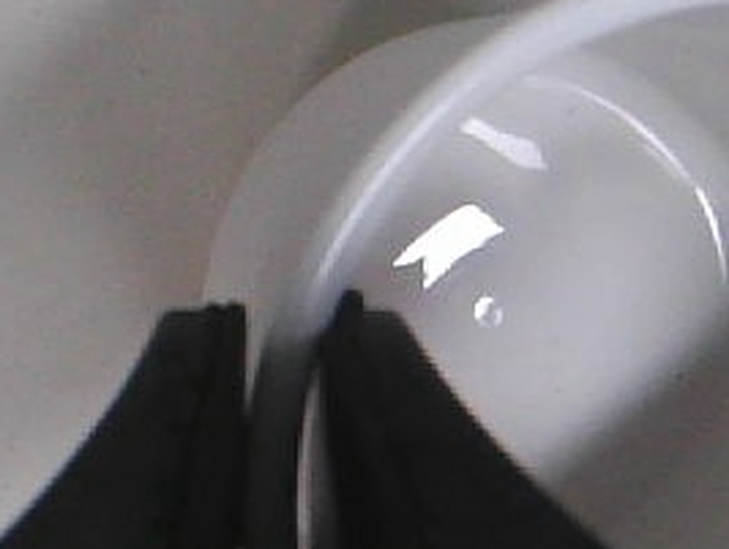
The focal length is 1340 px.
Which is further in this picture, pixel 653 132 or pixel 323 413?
pixel 653 132

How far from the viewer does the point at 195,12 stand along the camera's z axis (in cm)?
20.5

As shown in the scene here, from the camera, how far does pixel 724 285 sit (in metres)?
0.196

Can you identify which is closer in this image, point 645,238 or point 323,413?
point 323,413

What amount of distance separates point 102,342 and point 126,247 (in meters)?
0.015

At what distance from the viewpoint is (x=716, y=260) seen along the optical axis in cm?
19.6

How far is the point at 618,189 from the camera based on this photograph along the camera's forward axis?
7.65 inches

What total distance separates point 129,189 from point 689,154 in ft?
0.273

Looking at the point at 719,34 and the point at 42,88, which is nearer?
the point at 719,34

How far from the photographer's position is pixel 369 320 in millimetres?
116

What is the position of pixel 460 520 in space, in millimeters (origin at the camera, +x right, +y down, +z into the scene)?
(6, 15, 86)

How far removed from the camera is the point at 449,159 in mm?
192

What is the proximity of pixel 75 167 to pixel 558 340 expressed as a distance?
0.077m

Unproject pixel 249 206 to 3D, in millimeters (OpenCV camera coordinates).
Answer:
(-17, -10, 203)

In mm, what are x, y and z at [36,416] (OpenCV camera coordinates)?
(-50, 21, 205)

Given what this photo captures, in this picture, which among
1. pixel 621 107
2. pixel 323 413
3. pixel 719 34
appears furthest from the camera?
pixel 621 107

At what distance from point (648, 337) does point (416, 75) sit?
0.094 metres

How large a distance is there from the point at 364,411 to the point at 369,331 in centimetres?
1.3

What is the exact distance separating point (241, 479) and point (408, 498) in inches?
0.95

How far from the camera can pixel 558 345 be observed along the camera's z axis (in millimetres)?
200

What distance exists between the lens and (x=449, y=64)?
11.2 cm

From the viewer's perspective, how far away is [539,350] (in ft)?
0.656

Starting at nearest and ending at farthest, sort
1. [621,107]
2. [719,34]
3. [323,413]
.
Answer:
[323,413]
[719,34]
[621,107]
